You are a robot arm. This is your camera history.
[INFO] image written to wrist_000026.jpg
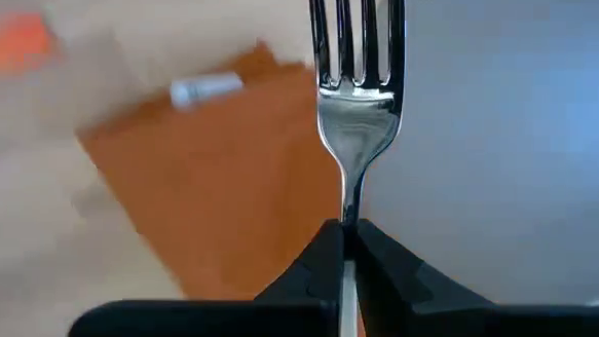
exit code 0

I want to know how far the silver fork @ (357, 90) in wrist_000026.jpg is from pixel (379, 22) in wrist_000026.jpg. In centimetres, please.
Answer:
2.1
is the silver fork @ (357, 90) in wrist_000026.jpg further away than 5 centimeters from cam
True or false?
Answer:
true
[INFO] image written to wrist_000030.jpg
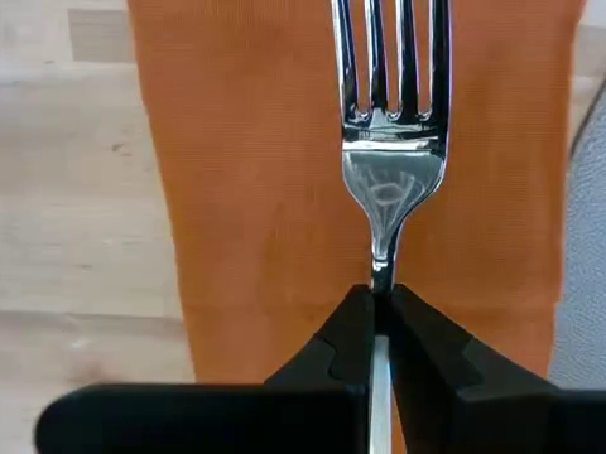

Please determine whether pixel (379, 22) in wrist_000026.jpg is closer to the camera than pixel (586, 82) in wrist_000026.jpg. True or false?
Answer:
true
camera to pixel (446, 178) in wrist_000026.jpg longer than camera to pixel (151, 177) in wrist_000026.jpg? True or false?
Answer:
true
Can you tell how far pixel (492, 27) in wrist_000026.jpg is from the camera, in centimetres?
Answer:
21.2
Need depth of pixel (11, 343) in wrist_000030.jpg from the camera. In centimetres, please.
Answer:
16.7
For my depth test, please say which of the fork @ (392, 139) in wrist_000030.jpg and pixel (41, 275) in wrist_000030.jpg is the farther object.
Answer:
pixel (41, 275) in wrist_000030.jpg
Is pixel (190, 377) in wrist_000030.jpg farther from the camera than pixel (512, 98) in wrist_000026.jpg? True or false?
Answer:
false
